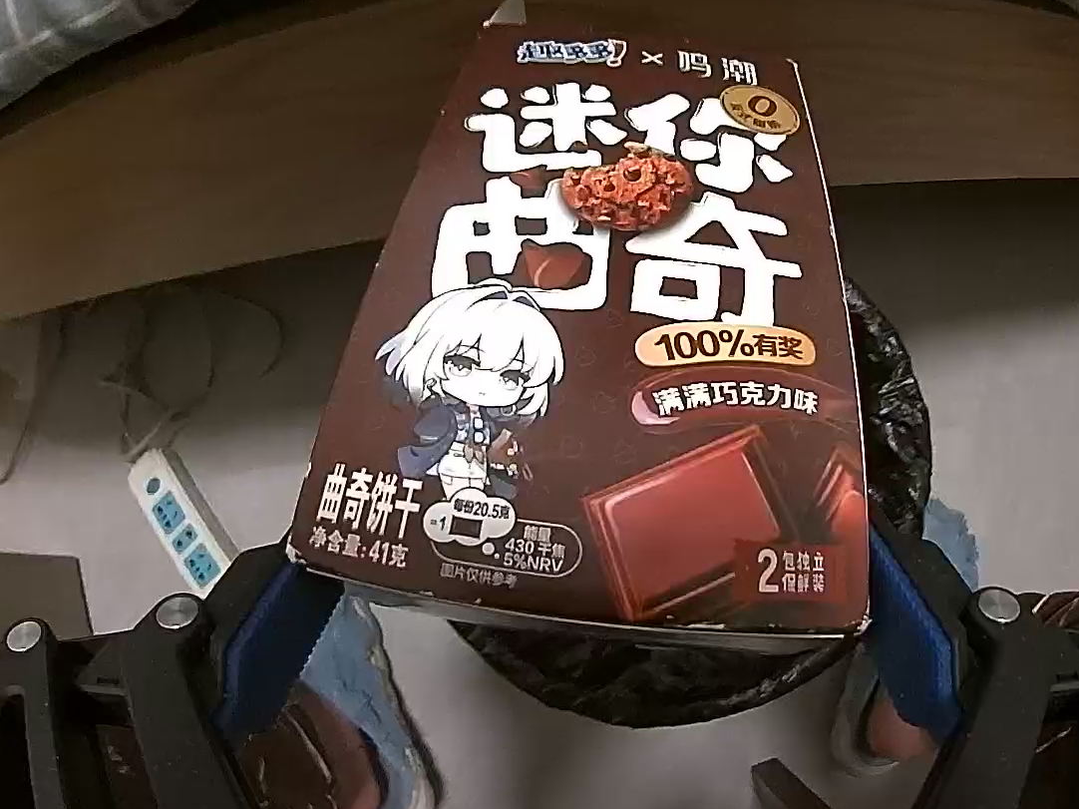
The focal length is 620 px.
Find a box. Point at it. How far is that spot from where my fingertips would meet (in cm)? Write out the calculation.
Where the fingertips would meet: pixel (583, 485), depth ~ 13.1 cm
Box: pixel (592, 410), depth ~ 9.6 cm
Ahead = object depth - fingertip depth = 9.6 - 13.1 = -3.5 cm
Right of the fingertips ~ 0.2 cm
Down from the fingertips ~ -2.1 cm
Straight-line distance = sqrt(ahead**2 + right**2 + down**2) = sqrt((-3.5)**2 + 0.2**2 + (-2.1)**2) = 4.1 cm
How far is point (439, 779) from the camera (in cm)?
45.0
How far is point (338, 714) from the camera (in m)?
0.382
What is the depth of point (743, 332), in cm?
10.5
